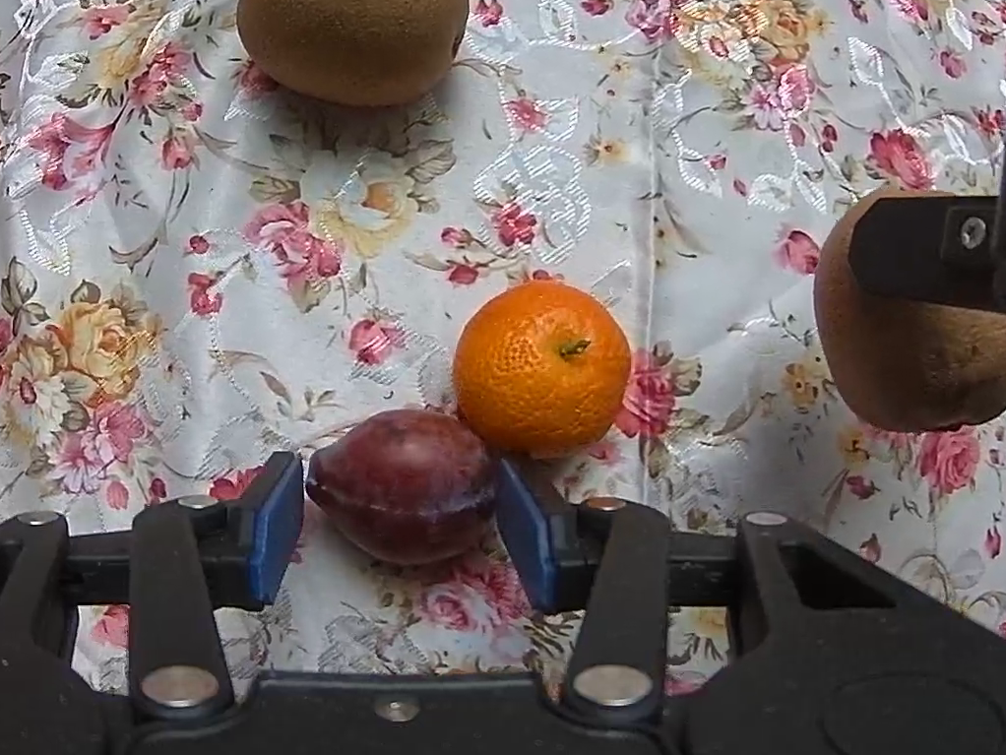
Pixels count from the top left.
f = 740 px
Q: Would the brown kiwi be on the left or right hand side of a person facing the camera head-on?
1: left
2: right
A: 2: right
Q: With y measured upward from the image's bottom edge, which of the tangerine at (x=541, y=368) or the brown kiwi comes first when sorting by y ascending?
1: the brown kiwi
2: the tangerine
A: 2: the tangerine
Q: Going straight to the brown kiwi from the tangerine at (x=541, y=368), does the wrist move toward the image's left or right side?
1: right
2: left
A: 2: left
